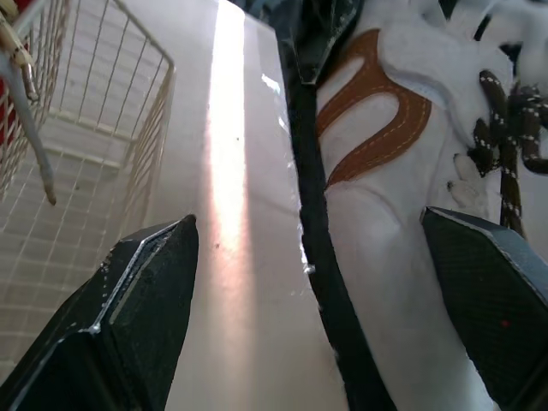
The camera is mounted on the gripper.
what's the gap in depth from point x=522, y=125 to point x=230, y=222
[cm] Around 21.7 cm, I think.
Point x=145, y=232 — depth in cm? Point x=145, y=232 sits about 8.0 cm away.
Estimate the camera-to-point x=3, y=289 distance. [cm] Roughly 19.2 cm from the viewpoint.
